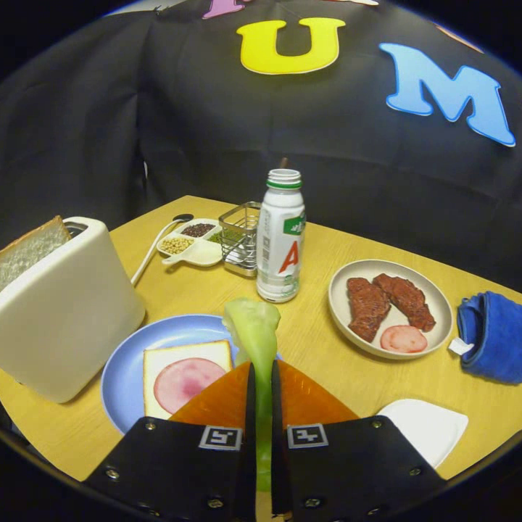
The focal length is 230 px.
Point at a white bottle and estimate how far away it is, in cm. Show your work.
Location: (279, 234)
Edges: (256, 233), (303, 237)
Size in pixels = √((303 - 256)² + (237 - 233)²) = 47 px
True size ≈ 6.0 cm
Depth = focal length · true size / size in pixels = 230 · 6.0 / 47 = 29.4 cm
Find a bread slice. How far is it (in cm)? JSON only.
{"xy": [212, 350], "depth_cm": 20.6}
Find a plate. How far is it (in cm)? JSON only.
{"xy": [366, 269], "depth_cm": 38.6}
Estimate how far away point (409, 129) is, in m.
0.381
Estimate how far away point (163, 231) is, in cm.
51.8
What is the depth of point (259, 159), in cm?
61.2
